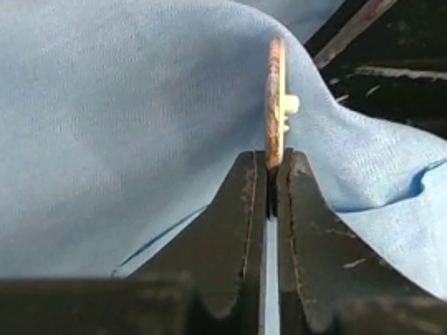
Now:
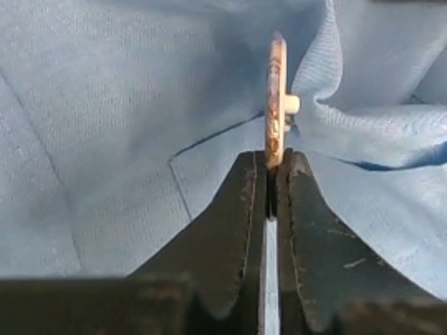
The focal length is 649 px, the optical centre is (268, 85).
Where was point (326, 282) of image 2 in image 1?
on the gripper
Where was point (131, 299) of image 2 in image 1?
on the gripper
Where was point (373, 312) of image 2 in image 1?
on the gripper
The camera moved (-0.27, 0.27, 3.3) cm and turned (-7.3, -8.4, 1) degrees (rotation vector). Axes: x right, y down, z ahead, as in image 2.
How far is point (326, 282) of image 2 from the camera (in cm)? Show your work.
In image 1: it moves with the camera, so can't triangulate
Depth by eye ≈ 7.6 cm
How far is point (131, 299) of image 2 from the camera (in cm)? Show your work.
In image 1: it moves with the camera, so can't triangulate
Depth by eye ≈ 3.3 cm
